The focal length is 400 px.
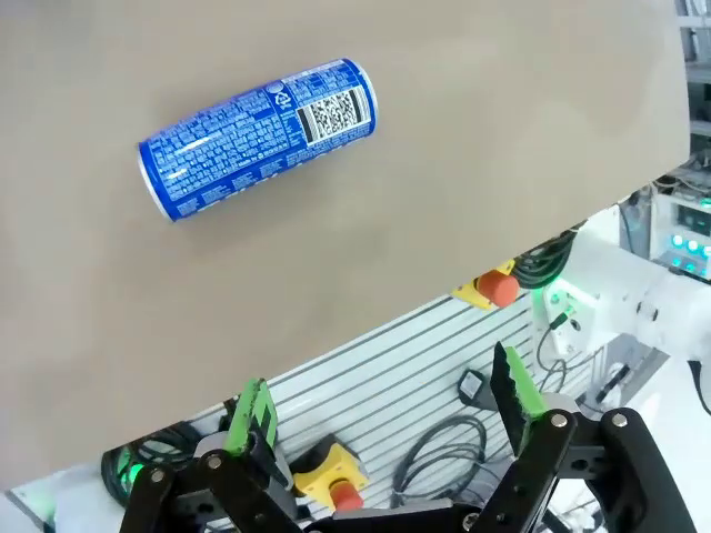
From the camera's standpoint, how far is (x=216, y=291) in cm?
26.6

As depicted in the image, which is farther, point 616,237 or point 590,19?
point 616,237

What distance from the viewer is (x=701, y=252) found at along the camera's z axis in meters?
1.76

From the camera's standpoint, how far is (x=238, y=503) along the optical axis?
0.265ft

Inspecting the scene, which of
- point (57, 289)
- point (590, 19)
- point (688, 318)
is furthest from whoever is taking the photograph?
point (688, 318)

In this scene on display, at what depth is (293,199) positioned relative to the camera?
266 millimetres

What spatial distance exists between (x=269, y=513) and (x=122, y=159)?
222mm

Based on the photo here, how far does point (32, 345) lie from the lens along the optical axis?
22.0 cm

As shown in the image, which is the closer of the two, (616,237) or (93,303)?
(93,303)

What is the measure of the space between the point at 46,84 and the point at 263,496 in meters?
0.26

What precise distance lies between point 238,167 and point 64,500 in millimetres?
498

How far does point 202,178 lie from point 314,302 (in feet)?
0.45

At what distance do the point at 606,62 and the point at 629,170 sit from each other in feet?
0.45

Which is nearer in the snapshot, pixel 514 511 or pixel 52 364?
pixel 514 511

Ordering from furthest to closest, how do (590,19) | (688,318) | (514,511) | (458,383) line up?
(458,383)
(688,318)
(590,19)
(514,511)

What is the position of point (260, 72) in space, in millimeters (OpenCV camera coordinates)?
(-61, -127, 228)

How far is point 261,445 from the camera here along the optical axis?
0.11 meters

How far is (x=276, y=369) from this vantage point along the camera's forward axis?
1.000 ft

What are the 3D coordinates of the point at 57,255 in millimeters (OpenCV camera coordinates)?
(-197, -12, 213)

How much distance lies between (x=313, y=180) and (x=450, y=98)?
0.12m

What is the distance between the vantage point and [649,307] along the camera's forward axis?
43.3 cm

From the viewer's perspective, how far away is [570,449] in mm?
89

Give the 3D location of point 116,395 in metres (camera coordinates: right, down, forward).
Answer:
(-0.184, 0.093, 0.259)
